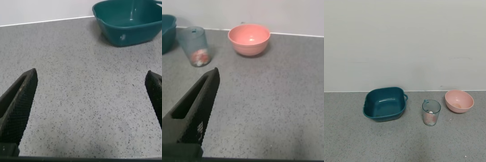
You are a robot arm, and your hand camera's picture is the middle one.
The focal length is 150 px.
Taking depth into account, what's the distance between the bowl at (x=248, y=39) and the cup at (x=195, y=46)? Round it.
Approx. 22 cm
What's the end-to-end length of the cup at (x=195, y=46)? Round it.
Approx. 14 cm
I'm wondering whether the cup at (x=195, y=46) is less wide than 3 cm. Yes or no?
No
Find the distance between the cup at (x=195, y=46) and the camera. Round it.
Approx. 44 cm
What distance separates the bowl at (x=248, y=39) from the camera? Round it.
Approx. 58 cm
